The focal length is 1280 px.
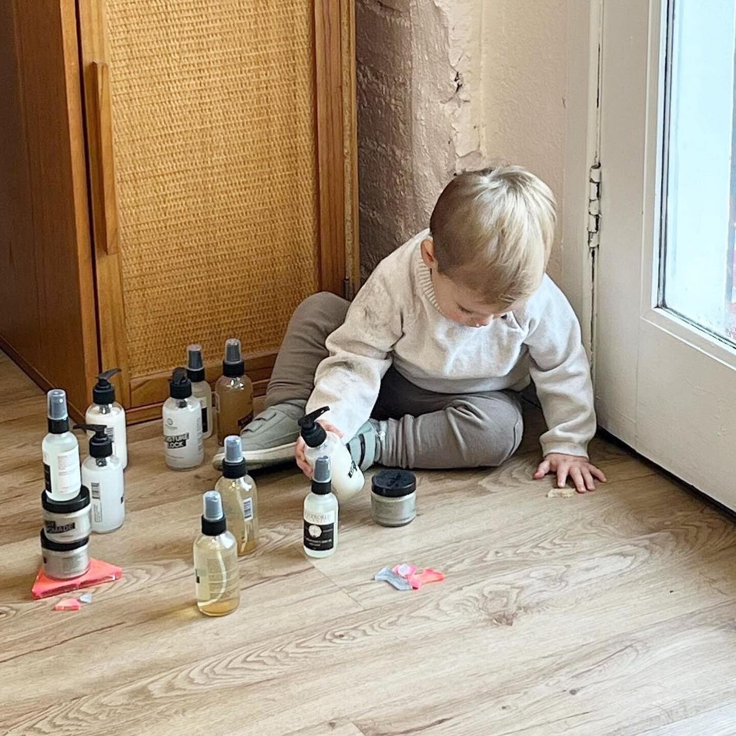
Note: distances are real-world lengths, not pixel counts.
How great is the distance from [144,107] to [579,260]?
0.76m

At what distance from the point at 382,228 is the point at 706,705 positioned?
4.14 feet

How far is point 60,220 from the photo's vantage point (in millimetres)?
2150

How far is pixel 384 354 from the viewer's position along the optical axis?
2.07 metres

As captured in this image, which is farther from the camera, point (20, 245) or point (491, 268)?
point (20, 245)

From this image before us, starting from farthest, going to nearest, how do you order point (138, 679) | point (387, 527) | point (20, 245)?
point (20, 245) > point (387, 527) > point (138, 679)

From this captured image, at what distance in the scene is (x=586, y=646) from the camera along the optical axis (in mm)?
1622

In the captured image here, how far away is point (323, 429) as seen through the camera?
190 cm

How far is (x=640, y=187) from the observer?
1964 millimetres

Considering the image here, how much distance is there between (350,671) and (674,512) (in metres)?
0.63

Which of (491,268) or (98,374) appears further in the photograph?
(98,374)

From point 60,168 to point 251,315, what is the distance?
43 cm

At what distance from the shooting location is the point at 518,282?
5.90 ft

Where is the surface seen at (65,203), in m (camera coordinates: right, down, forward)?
(-0.50, -0.27, 2.11)

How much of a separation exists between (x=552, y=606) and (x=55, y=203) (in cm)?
108

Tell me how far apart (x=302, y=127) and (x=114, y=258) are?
407 millimetres

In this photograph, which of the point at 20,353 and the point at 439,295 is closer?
the point at 439,295

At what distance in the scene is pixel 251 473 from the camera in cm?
206

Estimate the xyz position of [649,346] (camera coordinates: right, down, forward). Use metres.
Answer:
(0.45, -0.03, 2.02)

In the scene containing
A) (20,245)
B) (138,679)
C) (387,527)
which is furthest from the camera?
(20,245)

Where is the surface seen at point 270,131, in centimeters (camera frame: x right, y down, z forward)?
(-17, -41, 221)

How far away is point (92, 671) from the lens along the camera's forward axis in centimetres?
158

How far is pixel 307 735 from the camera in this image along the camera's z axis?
4.79 feet
